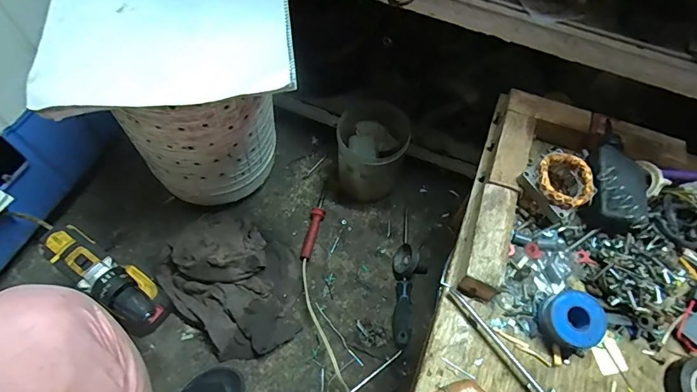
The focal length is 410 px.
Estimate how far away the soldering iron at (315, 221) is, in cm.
83.3
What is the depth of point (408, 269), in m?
0.739
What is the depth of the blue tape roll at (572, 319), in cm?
41.6
